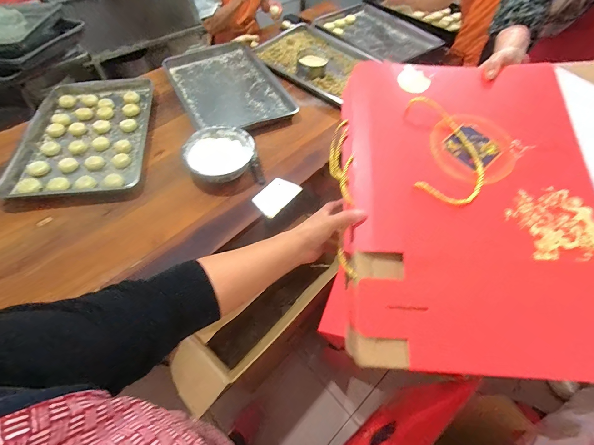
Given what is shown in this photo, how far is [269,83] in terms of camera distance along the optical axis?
4.041 ft

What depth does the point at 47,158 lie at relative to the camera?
1.018 meters

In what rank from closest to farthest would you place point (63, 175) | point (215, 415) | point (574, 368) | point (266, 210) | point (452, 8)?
point (574, 368), point (266, 210), point (63, 175), point (215, 415), point (452, 8)

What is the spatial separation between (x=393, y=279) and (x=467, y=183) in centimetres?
18.6

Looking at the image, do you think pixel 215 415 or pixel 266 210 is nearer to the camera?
pixel 266 210

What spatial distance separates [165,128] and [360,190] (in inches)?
37.59

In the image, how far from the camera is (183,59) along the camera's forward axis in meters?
1.484

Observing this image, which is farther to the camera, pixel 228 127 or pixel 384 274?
pixel 228 127

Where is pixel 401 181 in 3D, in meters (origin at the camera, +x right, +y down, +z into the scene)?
(0.155, -0.061, 0.420)

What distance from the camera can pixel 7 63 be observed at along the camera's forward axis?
1294 mm

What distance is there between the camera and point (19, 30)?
158.5 centimetres

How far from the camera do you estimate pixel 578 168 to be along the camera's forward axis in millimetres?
419

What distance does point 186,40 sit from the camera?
206.0cm

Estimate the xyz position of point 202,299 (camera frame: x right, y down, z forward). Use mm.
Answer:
(-120, 97, 358)

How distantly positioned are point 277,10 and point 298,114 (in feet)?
2.277

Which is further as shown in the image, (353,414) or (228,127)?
(353,414)

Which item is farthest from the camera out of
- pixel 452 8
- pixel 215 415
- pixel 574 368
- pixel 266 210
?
pixel 452 8

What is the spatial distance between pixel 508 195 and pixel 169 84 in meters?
1.319

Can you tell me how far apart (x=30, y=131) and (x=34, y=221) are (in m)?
0.434

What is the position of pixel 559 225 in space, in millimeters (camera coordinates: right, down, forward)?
(363, 5, 391)

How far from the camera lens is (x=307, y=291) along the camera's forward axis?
3.214 ft

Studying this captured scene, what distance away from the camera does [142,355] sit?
31.4cm

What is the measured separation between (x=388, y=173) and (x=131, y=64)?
2459 millimetres
